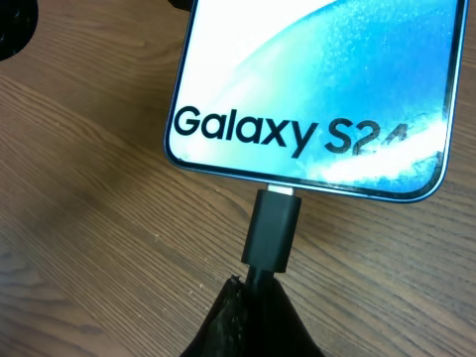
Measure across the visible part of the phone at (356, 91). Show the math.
Real span: about 7.4 cm
Opposite edges: (180, 69), (454, 104)
Span in pixels = sqrt((454 - 180)^2 + (104 - 69)^2) = 276 px
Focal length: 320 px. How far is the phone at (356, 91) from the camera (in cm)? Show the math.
Depth = focal length * real span / span in pixels = 320 * 7.4 / 276 = 8.6 cm
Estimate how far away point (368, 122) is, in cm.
7.9
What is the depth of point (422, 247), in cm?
25.7
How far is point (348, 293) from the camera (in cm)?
25.7
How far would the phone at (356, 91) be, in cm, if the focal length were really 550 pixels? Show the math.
Depth = focal length * real span / span in pixels = 550 * 7.4 / 276 = 14.7 cm
